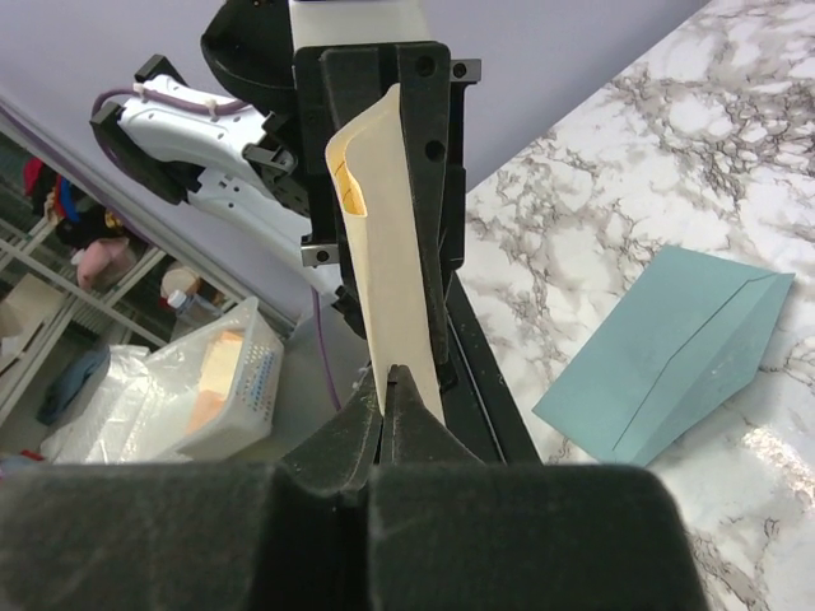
> What is the longest dimension of the envelope near 683,340?
217 millimeters
> What's the distance from my viewpoint to the envelope near 683,340?
439 millimeters
